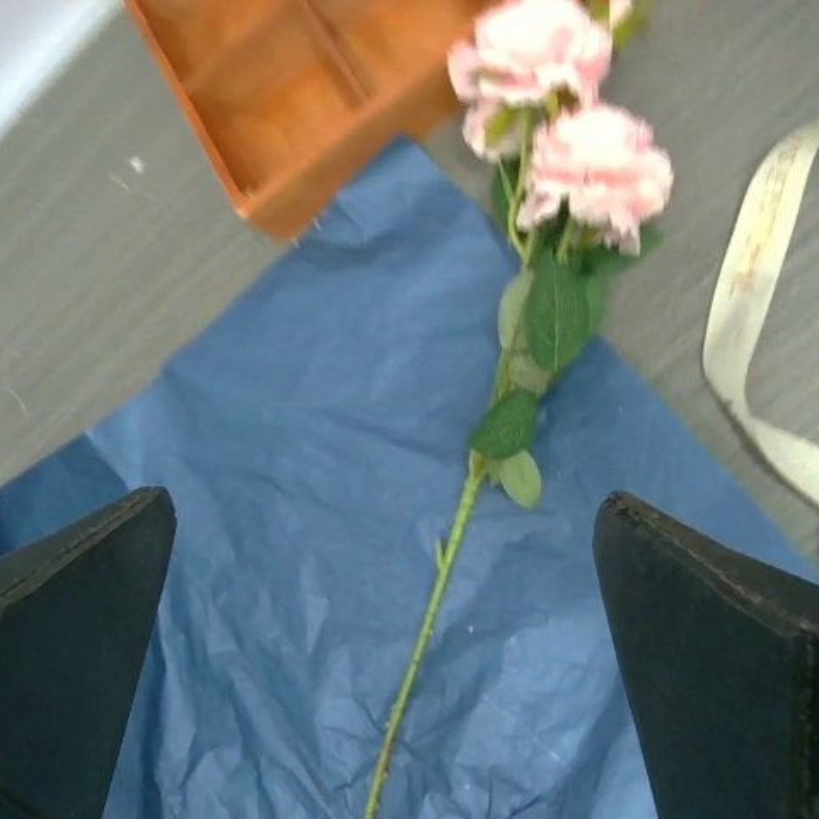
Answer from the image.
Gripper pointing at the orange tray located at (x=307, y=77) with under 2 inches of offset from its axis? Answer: no
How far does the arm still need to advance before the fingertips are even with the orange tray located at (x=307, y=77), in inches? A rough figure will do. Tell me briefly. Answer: The orange tray located at (x=307, y=77): 14 inches.
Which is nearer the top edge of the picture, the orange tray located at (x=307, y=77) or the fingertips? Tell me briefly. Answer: The orange tray located at (x=307, y=77) is nearer the top of the picture than the fingertips.
